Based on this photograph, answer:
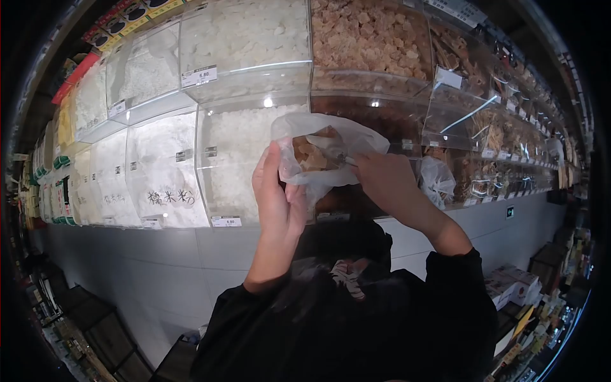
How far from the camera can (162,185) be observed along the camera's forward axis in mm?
586

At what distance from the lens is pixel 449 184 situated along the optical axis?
24.70 inches

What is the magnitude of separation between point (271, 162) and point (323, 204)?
36.7 cm

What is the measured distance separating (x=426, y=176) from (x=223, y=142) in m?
0.681

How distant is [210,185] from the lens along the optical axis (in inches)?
23.82

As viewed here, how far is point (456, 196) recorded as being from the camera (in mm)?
711

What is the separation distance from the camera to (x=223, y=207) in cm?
62.2

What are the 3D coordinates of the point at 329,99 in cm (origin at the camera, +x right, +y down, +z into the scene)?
(8.1, -29.2, 54.7)

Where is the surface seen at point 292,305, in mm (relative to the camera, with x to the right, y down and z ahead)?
(-15, 152, 241)

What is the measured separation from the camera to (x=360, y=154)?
0.317 m

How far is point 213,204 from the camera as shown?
614mm

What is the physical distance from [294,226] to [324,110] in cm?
41.6

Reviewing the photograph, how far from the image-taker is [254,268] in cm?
30.5

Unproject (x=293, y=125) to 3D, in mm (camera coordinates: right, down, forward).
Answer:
(-12, -92, 246)

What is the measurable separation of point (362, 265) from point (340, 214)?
9.76 inches

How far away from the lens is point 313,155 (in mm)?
405
